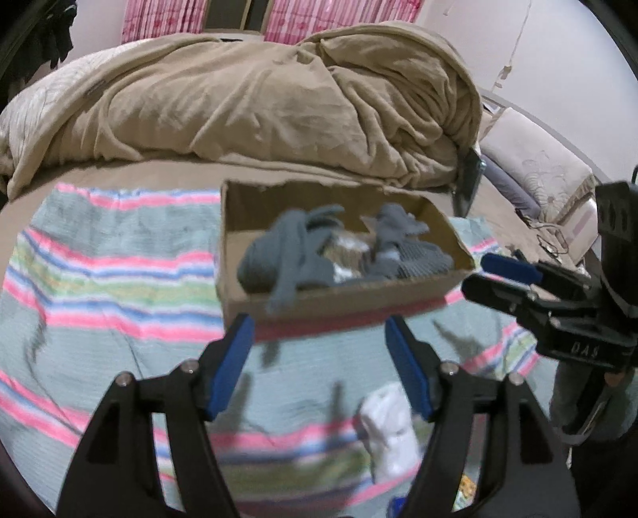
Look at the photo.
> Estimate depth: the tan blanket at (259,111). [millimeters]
358 millimeters or so.
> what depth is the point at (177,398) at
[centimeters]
Somewhere near 5.7 centimeters.
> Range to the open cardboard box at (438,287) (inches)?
About 9.0 inches from the camera.
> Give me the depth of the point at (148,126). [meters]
Depth: 0.302 meters.
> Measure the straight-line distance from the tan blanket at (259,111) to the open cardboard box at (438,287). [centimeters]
I get 38.2 centimeters.
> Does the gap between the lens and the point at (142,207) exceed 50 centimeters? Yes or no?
no
